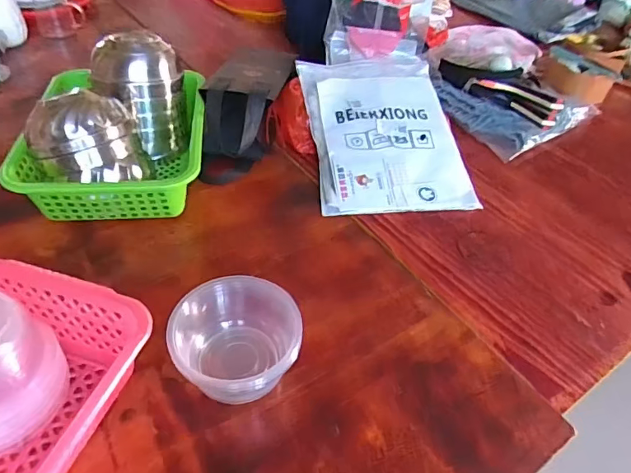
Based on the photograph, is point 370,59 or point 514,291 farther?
point 370,59

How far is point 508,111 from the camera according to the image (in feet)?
2.676

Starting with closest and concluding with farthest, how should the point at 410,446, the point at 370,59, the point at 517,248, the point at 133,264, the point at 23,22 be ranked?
the point at 410,446, the point at 133,264, the point at 517,248, the point at 370,59, the point at 23,22

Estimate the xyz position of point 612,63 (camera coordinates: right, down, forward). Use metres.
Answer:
(0.631, -0.368, 1.003)

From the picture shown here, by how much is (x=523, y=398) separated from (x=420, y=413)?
10.6 centimetres

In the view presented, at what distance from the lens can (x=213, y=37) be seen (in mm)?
1068

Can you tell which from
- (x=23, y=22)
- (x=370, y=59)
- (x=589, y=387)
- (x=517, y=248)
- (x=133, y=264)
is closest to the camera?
(x=589, y=387)

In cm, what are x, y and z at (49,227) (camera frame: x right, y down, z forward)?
(-32.9, -1.2, 58.4)

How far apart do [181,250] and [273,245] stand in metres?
0.111

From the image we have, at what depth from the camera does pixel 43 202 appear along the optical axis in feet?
1.795

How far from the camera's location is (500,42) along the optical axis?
1042 mm

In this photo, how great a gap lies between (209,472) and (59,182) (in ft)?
1.184

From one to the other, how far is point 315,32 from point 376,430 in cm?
72.0

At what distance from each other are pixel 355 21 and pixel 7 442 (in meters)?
0.768

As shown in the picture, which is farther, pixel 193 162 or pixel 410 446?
pixel 193 162

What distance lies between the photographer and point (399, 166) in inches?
26.83

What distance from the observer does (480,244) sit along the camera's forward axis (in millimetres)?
625

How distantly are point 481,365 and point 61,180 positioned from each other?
1.678 feet

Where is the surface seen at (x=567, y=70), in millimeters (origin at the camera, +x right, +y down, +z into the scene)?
(507, -334, 951)

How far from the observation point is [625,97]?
1.075 m

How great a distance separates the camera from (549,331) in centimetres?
52.8

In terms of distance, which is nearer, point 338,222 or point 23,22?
point 338,222

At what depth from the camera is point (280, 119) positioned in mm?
759
